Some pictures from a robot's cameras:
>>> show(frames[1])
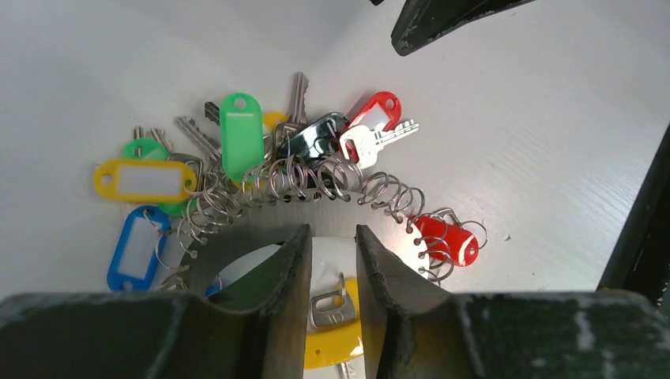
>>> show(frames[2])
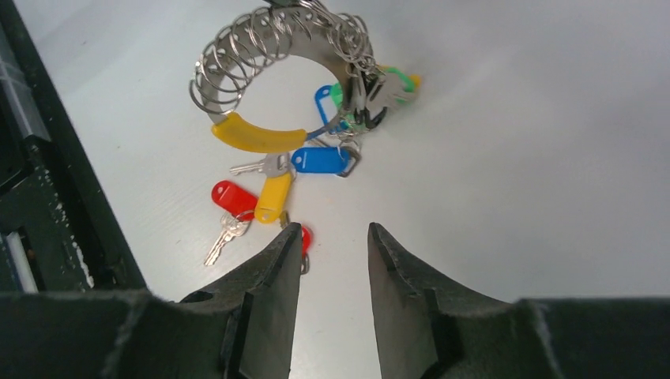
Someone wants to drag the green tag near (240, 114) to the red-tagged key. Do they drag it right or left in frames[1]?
Right.
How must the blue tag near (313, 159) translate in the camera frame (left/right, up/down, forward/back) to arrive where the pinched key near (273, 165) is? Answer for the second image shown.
Left 3.4 cm, down 0.4 cm and forward 1.0 cm.
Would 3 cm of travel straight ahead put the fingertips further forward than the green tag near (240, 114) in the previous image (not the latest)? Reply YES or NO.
NO.
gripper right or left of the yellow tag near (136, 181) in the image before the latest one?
Right.
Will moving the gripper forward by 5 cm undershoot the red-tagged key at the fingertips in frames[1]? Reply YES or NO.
NO.
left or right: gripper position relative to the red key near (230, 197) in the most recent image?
Right.
